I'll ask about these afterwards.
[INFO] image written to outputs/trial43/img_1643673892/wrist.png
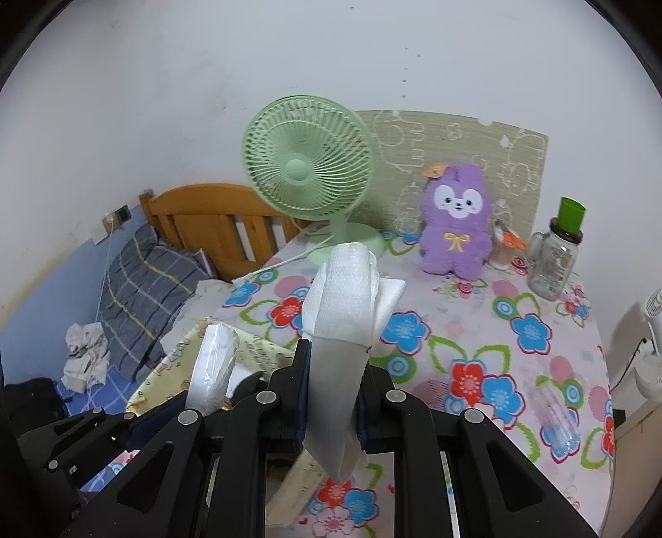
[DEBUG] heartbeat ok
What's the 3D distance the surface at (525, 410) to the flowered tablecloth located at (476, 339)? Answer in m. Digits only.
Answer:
0.136
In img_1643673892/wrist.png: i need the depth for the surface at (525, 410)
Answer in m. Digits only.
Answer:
0.224
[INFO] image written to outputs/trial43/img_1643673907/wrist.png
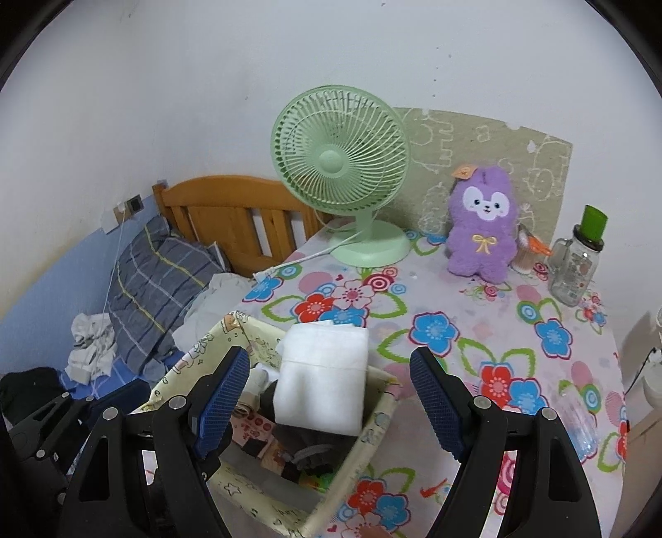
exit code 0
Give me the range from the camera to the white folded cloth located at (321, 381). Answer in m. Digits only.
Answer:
0.188
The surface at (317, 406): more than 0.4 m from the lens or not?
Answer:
no
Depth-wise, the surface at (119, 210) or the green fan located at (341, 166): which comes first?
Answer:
green fan located at (341, 166)
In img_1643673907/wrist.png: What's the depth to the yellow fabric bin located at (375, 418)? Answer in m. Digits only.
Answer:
0.171
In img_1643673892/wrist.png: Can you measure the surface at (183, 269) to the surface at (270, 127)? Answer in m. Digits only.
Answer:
0.749
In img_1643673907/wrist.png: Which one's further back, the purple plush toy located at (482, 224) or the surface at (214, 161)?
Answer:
surface at (214, 161)
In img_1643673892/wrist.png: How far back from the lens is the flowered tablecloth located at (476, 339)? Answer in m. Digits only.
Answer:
0.329
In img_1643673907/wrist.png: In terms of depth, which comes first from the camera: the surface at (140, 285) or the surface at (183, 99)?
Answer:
surface at (183, 99)
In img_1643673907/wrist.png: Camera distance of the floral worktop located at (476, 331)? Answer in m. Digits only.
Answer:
0.334
